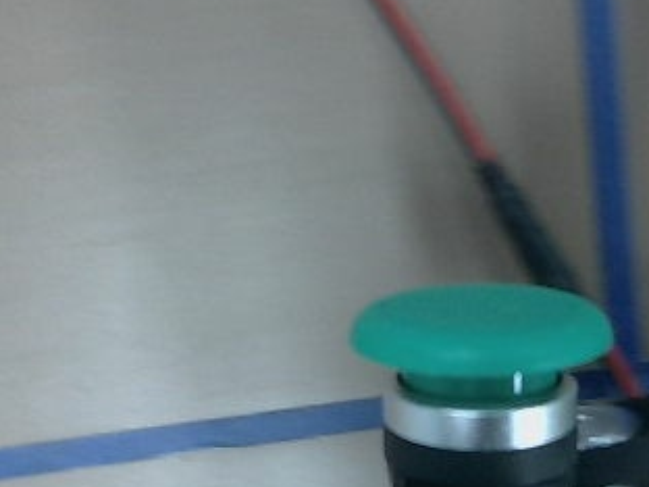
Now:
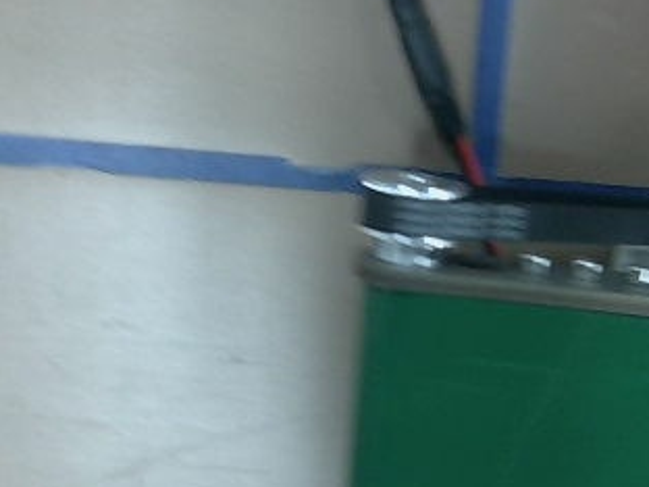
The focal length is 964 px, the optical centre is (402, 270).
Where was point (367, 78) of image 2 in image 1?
hidden
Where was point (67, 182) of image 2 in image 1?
[194, 465]
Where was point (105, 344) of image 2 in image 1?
out of view
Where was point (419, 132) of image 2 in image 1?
hidden
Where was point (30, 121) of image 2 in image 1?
[145, 413]
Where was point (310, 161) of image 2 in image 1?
hidden
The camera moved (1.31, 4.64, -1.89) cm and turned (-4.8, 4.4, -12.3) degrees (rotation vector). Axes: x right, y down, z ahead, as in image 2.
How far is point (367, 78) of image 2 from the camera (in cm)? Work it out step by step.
Match in image 1: hidden, so can't triangulate
Depth ≈ 30.4 cm
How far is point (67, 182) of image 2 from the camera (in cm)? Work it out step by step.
Match in image 1: (194, 465)
Lens distortion: small
Corrected for the turn = (194, 465) rotated by (4.8, -4.4, 12.3) degrees = (90, 329)
Disparity in y = 329 − 182 = 147 px
Pixels from centre = 329 − 270 = 59 px
Depth = (focal length × move down − pixels from centre × move ahead) ÷ disparity = (964 × 4.64 − 59 × (-1.89)) ÷ 147 = (4472.96 − (-111.51)) ÷ 147 = 4584.47 ÷ 147 = 31.2 cm
